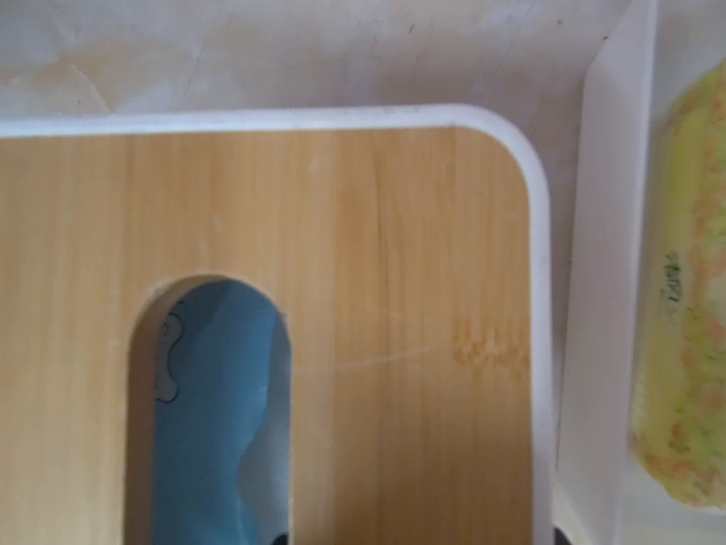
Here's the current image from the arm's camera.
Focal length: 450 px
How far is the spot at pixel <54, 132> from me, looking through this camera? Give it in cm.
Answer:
I'd estimate 9.7 centimetres.
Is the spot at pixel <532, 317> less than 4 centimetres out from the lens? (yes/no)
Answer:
No.
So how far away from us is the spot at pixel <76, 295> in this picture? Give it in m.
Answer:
Looks like 0.091 metres.
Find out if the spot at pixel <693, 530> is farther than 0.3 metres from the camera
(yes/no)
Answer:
No.
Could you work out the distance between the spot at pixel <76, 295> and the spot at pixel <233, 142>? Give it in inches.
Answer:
roughly 1.6 inches
